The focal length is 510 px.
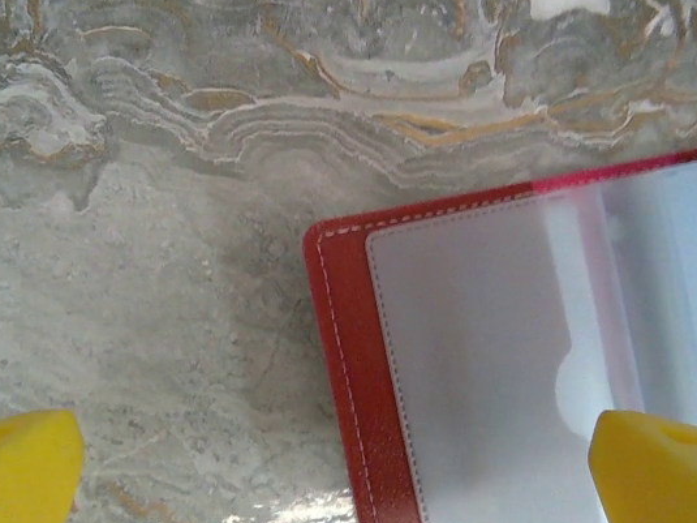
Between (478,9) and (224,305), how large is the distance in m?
0.10

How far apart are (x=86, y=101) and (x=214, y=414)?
0.08m

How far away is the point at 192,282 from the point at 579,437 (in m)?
0.11

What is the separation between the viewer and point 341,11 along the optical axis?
126 mm

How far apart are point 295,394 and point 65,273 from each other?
64 mm

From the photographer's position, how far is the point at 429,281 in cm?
12.6

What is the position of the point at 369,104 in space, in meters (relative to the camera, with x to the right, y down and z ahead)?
(0.005, -0.039, 0.128)

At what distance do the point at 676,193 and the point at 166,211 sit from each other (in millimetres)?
131

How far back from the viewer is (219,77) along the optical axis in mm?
123

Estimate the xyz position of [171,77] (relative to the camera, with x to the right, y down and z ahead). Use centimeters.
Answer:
(-4.3, -4.5, 12.2)

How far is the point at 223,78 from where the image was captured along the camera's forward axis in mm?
124

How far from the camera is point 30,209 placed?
0.12 meters

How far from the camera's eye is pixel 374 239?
0.12 metres

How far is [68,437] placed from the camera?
0.291 ft

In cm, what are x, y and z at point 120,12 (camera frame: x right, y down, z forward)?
(-5.6, -6.1, 12.0)

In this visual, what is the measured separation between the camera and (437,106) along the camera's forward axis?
130 millimetres

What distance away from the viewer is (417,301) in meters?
0.13

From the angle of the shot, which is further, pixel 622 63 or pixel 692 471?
pixel 622 63

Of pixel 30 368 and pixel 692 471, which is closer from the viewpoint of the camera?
pixel 692 471

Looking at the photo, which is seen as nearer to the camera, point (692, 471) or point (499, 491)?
point (692, 471)

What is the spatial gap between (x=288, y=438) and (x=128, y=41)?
0.11 m
